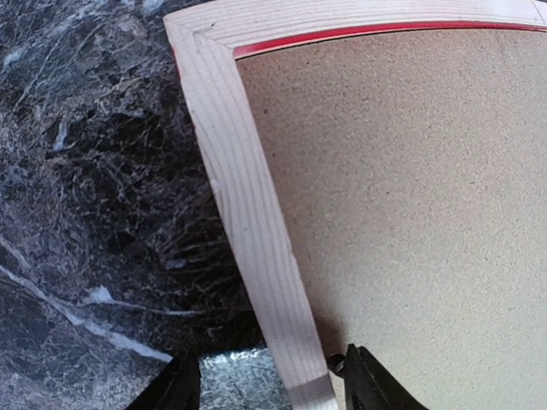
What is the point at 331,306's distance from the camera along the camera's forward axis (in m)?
0.10

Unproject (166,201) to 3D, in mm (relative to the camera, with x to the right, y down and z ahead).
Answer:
(-34, -1, 92)

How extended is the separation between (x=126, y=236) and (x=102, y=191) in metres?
0.02

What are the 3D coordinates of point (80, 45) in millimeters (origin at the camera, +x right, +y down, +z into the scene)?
(-64, -54, 79)

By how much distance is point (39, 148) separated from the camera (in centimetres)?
8.0

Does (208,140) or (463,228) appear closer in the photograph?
(208,140)

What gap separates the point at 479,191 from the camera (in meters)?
0.10

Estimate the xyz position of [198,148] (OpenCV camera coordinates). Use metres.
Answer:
(-0.023, -0.017, 0.092)

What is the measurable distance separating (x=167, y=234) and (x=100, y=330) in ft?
0.15

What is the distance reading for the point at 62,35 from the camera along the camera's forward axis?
0.08 metres

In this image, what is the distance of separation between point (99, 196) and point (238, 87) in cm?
5.5

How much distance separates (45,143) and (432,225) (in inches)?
5.43

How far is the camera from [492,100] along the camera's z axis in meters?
0.10

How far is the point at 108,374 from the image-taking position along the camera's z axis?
0.09 metres

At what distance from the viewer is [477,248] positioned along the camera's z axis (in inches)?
4.21

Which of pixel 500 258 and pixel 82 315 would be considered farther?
pixel 500 258

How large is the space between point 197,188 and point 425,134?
8.0cm

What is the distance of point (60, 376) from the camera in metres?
0.09

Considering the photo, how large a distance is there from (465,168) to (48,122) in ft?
0.49

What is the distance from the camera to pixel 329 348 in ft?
0.33
